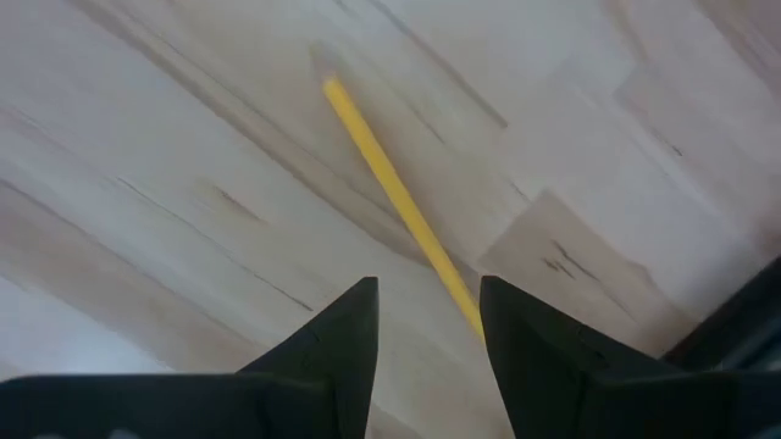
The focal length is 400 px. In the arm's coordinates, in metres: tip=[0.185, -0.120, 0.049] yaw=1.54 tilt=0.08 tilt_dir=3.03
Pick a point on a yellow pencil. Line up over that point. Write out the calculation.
Yellow pencil: at (389, 193)
Going straight down, the gripper lands at: (415, 225)
Gap right in the picture ≈ -0.010 m
Gap up in the picture ≈ 0.014 m
Picture right, in the arm's axes = (cos(yaw), sin(yaw)) = (cos(1.54), sin(1.54)) = (0.031, 1.000)
Picture up, in the arm's axes = (-sin(yaw), cos(yaw)) = (-1.000, 0.031)
Move = gap right × picture right + gap up × picture up = -0.010 × (0.031, 1.000) + 0.014 × (-1.000, 0.031) = (-0.014, -0.010) m
New position = tip + move = (0.185, -0.120) + (-0.014, -0.010) = (0.171, -0.130) m
Length of the move = √((-0.014)² + (-0.010)²) = 0.017 m
Lined up before moving (within 0.02 m)? 0.017 < 0.02, so yes
